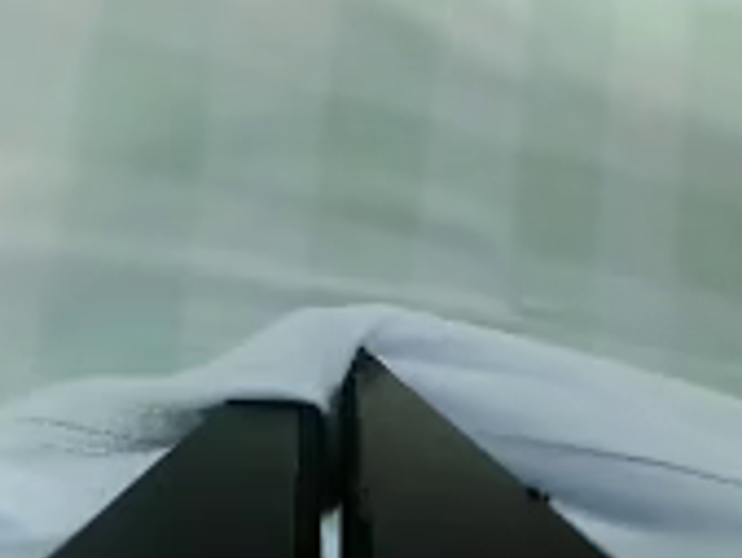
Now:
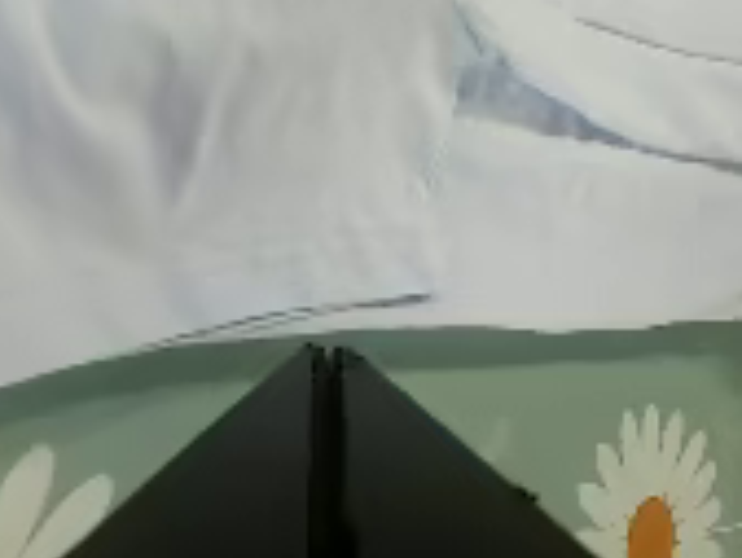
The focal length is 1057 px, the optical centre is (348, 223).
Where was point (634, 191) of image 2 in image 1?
out of view
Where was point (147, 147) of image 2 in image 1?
out of view
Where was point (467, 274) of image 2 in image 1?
out of view
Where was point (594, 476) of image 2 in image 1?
out of view
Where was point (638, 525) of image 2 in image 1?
out of view
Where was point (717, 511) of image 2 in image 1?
out of view
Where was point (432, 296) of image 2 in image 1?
out of view
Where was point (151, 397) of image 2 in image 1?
out of view
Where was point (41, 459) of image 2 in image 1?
out of view
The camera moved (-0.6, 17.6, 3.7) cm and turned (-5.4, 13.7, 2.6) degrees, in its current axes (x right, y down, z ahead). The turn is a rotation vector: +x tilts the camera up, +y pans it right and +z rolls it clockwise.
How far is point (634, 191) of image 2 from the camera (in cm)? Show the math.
Same point in image 1: out of view, so can't triangulate
Depth ≈ 47.3 cm
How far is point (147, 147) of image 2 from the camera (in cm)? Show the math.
Same point in image 1: out of view, so can't triangulate
Depth ≈ 31.2 cm
